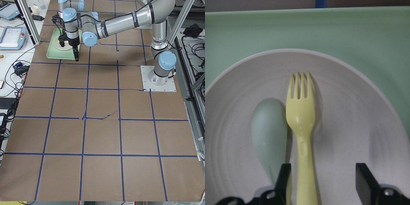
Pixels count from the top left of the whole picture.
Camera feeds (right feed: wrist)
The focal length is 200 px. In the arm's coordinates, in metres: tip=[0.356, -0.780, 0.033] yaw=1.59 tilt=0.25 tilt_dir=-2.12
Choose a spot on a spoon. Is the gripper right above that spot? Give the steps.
Spoon: pixel (269, 136)
Where the gripper would land: (326, 165)
Error right in the picture ≈ -0.049 m
Error up in the picture ≈ 0.028 m
Picture right, in the arm's axes = (cos(yaw), sin(yaw)) = (cos(1.59), sin(1.59)) = (-0.019, 1.000)
Picture up, in the arm's axes = (-sin(yaw), cos(yaw)) = (-1.000, -0.019)
Move = error right * picture right + error up * picture up = -0.049 * (-0.019, 1.000) + 0.028 * (-1.000, -0.019) = (-0.027, -0.050) m
New position = tip + move = (0.356, -0.780) + (-0.027, -0.050) = (0.329, -0.830) m
Length of the move = sqrt((-0.027)^2 + (-0.050)^2) = 0.057 m
Lined up (within 0.02 m)? 0.057 >= 0.02, so no
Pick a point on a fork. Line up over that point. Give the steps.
Fork: pixel (301, 128)
Where the gripper would land: (326, 165)
Error right in the picture ≈ -0.020 m
Error up in the picture ≈ 0.035 m
Picture right, in the arm's axes = (cos(yaw), sin(yaw)) = (cos(1.59), sin(1.59)) = (-0.019, 1.000)
Picture up, in the arm's axes = (-sin(yaw), cos(yaw)) = (-1.000, -0.019)
Move = error right * picture right + error up * picture up = -0.020 * (-0.019, 1.000) + 0.035 * (-1.000, -0.019) = (-0.035, -0.021) m
New position = tip + move = (0.356, -0.780) + (-0.035, -0.021) = (0.321, -0.801) m
Length of the move = sqrt((-0.035)^2 + (-0.021)^2) = 0.041 m
Lined up already (within 0.02 m)? 0.041 >= 0.02, so no
